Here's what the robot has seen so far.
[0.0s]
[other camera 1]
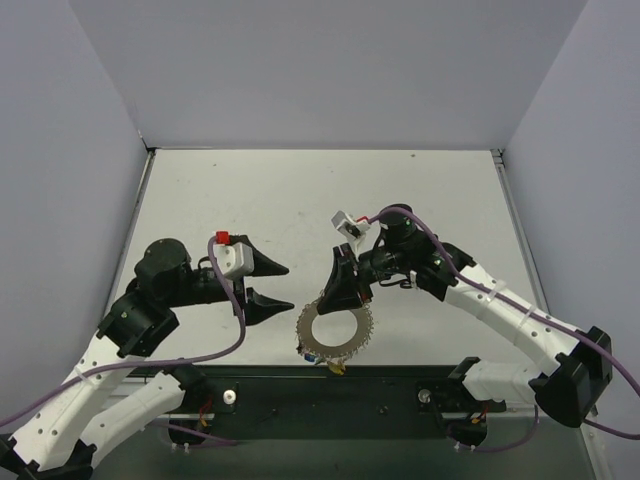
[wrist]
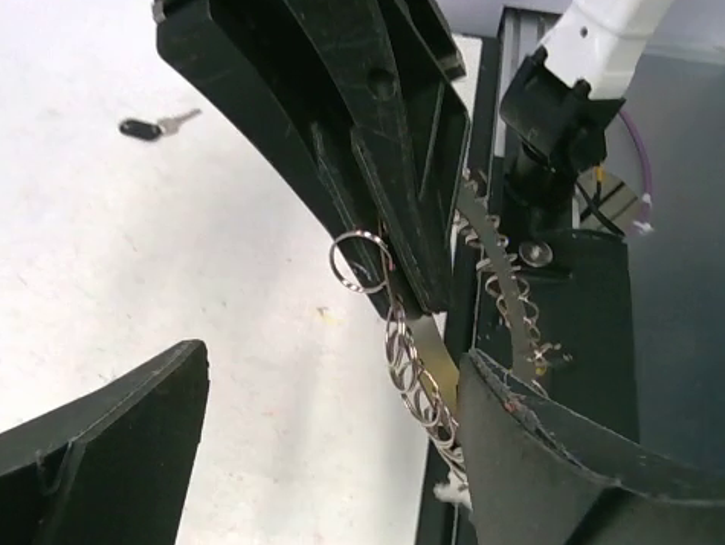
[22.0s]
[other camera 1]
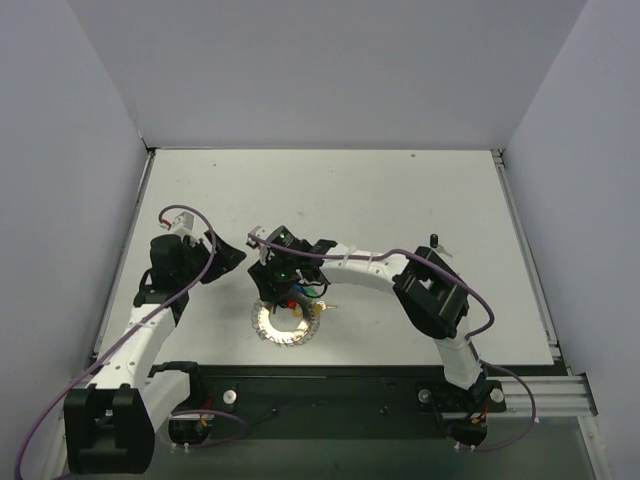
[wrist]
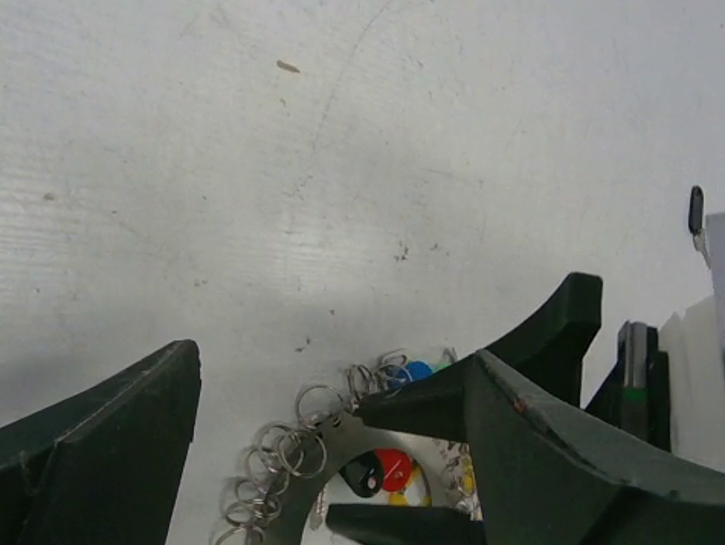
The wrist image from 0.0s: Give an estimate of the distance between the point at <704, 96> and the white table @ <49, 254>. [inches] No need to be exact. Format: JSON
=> {"answer_in": 28}
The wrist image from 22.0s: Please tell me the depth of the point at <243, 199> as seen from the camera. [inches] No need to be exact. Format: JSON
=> {"answer_in": 10}
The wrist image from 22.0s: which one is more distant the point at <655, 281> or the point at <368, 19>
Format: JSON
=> {"answer": "point at <655, 281>"}
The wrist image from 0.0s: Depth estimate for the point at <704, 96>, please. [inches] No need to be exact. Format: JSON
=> {"answer_in": 28}
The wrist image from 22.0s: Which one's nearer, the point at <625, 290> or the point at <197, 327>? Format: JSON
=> {"answer": "point at <197, 327>"}
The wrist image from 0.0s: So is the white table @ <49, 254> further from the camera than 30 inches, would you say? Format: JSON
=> {"answer": false}
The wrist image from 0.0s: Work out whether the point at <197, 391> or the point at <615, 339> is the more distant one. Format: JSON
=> {"answer": "point at <615, 339>"}
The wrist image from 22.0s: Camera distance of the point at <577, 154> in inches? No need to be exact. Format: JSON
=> {"answer_in": 18}
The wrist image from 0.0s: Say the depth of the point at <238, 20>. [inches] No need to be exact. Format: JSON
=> {"answer_in": 7}
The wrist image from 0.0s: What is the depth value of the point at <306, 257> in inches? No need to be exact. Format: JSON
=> {"answer_in": 22}
